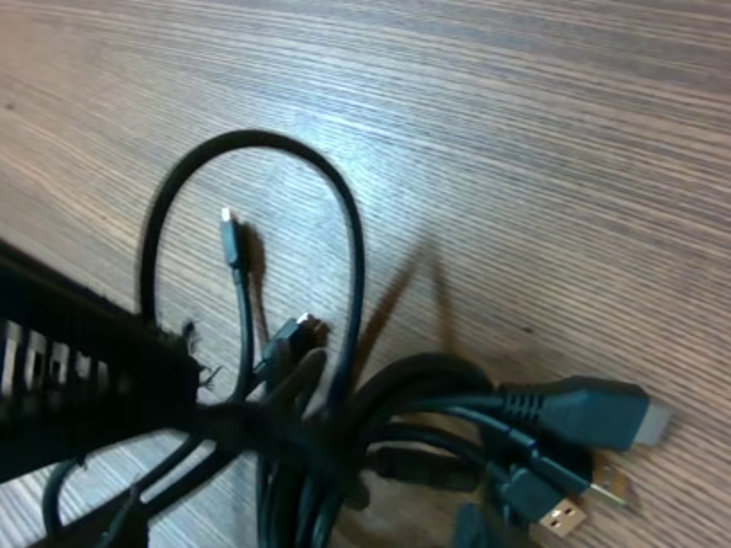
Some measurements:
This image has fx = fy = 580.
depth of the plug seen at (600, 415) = 6.7 inches
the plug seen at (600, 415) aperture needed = 0.8 inches
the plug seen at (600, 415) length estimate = 2.0 inches
